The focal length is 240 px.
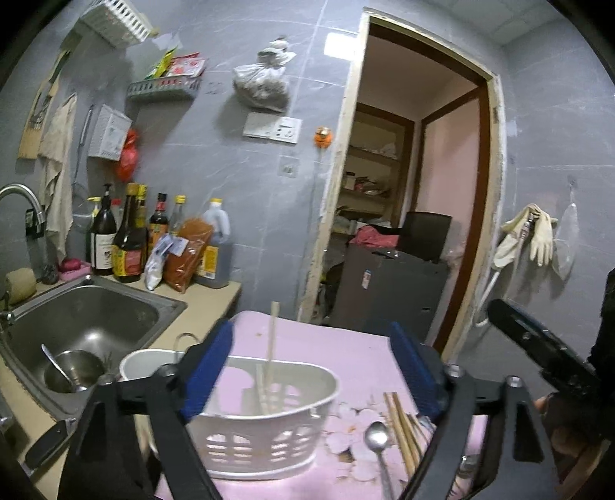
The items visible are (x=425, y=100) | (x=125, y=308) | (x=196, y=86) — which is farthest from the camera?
(x=425, y=100)

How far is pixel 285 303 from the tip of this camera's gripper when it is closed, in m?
0.661

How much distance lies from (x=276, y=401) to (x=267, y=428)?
0.079m

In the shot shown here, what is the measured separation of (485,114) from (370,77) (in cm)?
129.5

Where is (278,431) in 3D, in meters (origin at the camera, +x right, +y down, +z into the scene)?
(-0.024, 0.134, 0.148)

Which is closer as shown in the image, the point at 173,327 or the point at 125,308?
the point at 173,327

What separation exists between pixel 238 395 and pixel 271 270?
0.491 meters

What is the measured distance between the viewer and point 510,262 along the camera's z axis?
2.212 feet

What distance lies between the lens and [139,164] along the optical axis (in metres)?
0.631

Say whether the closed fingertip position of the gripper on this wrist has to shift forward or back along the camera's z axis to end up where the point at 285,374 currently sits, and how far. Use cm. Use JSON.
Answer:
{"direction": "forward", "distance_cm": 8.1}

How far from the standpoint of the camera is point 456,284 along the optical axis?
0.957 meters

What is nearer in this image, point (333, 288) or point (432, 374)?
point (432, 374)

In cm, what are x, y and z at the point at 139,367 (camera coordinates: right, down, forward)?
(-15.0, 9.6, 15.3)

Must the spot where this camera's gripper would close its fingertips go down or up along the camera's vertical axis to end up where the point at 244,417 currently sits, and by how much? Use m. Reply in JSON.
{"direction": "down", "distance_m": 0.076}

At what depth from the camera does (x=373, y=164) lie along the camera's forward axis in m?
2.012

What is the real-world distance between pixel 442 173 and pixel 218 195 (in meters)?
1.493

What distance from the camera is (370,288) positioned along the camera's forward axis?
3.987ft

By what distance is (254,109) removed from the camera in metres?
0.629

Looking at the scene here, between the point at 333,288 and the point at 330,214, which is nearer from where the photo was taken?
the point at 330,214

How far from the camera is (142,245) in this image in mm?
551

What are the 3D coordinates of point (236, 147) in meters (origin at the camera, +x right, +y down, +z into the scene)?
(-0.227, -0.351, 0.658)

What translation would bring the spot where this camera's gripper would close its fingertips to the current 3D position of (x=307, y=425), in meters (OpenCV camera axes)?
(-0.001, 0.102, 0.030)

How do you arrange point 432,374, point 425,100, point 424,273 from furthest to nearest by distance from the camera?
1. point 425,100
2. point 424,273
3. point 432,374

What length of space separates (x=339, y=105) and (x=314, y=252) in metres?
0.503

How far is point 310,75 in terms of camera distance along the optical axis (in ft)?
2.039

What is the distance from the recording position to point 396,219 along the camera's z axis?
6.374ft

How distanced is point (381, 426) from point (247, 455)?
19.1cm
